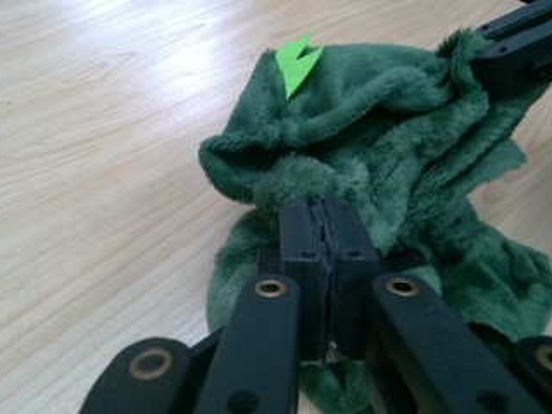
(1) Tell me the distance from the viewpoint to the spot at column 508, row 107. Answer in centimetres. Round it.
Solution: 15 cm
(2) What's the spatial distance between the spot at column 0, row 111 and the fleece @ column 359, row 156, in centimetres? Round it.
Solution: 25 cm
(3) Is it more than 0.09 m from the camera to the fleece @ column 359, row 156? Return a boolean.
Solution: true
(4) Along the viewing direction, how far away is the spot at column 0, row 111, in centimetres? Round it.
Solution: 26 cm
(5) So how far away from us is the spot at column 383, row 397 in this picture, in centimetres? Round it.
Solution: 7 cm
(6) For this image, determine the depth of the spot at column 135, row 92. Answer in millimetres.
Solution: 280 mm
